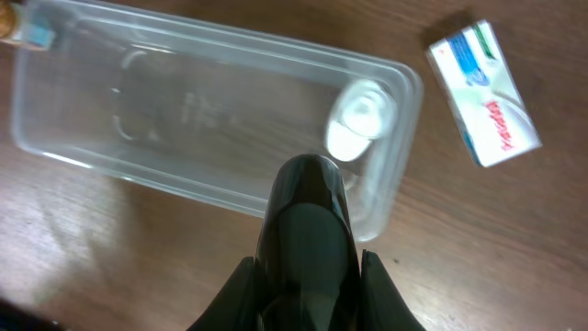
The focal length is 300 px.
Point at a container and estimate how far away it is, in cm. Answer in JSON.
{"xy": [176, 102], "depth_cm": 33.8}
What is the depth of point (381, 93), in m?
0.213
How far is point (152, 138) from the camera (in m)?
0.347
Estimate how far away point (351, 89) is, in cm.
21.7
